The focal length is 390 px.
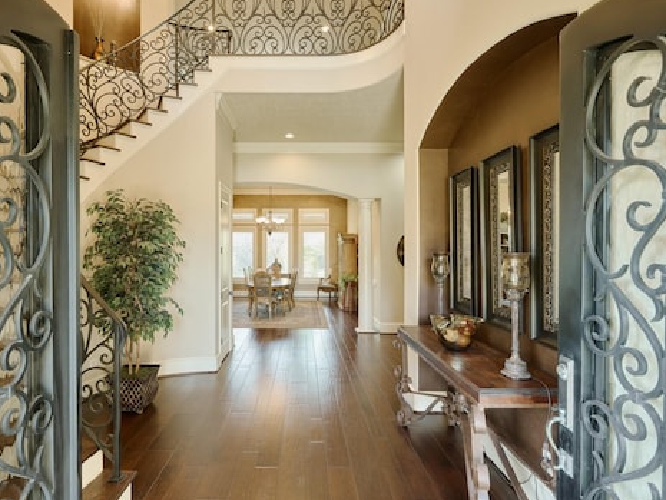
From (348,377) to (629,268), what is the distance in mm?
3729

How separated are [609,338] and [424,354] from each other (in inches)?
58.7

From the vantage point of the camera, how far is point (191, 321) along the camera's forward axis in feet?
14.9

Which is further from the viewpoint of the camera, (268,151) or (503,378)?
(268,151)

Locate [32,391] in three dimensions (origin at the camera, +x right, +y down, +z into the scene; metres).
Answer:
(-0.93, 0.44, 1.12)

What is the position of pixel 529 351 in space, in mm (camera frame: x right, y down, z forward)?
(1149, 604, 2403)

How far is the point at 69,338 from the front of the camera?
1.19m

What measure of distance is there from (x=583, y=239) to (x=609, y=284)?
0.15 m

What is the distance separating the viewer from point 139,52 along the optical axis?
5.19 metres

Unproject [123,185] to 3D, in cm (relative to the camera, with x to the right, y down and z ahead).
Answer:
(-249, -77, 439)

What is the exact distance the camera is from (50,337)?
1.14 meters

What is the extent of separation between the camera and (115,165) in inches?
170

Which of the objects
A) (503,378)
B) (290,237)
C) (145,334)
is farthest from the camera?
(290,237)

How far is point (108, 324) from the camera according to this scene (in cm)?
331

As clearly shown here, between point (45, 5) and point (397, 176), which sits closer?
point (45, 5)

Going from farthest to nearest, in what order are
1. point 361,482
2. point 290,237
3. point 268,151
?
point 290,237 > point 268,151 > point 361,482

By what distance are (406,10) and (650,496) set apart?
3940mm

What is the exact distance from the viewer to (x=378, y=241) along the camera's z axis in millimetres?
6936

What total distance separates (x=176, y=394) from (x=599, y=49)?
4.09 meters

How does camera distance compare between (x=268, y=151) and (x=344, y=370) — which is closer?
(x=344, y=370)

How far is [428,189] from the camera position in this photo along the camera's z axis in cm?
347

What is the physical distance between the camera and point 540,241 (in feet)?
7.51

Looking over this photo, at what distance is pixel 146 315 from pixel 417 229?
105 inches
